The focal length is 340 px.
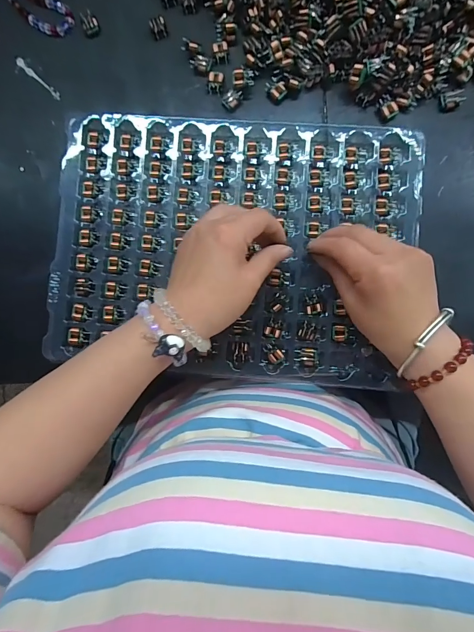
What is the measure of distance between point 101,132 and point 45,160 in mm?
69

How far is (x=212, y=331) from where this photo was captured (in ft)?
0.80

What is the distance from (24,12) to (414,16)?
0.37 meters

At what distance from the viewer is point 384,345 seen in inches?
10.52

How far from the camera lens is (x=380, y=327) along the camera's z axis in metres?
0.26

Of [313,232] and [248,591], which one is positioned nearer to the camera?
[248,591]

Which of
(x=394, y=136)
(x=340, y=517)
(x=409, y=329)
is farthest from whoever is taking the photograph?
(x=394, y=136)

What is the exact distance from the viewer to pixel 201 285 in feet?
0.77

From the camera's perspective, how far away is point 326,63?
1.023 feet

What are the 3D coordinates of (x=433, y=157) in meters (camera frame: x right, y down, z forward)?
(0.186, -0.150, 0.322)

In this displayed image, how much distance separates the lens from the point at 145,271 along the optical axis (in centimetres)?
32.4

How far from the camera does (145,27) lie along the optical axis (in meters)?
0.33

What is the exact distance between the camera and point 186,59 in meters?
0.33

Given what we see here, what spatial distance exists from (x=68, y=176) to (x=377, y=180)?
28.8cm

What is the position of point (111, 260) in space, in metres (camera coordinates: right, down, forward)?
(-0.119, -0.053, 0.323)

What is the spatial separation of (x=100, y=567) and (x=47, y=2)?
471 mm

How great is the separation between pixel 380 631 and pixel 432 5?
432mm

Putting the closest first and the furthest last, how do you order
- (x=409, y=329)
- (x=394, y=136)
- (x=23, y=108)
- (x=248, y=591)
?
1. (x=248, y=591)
2. (x=409, y=329)
3. (x=394, y=136)
4. (x=23, y=108)

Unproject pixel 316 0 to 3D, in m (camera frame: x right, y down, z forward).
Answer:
(0.072, -0.285, 0.303)

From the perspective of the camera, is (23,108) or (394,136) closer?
(394,136)

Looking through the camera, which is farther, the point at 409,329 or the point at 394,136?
the point at 394,136

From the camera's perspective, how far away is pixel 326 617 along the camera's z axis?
130 millimetres
